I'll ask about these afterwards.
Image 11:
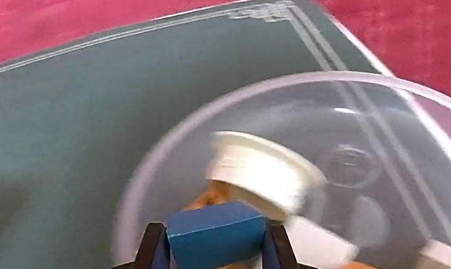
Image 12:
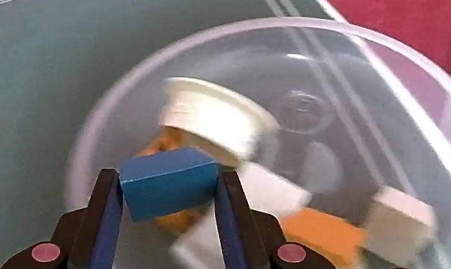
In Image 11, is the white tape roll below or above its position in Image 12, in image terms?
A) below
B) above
A
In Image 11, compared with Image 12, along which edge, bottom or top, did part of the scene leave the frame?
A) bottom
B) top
A
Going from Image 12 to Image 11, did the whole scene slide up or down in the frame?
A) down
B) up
A
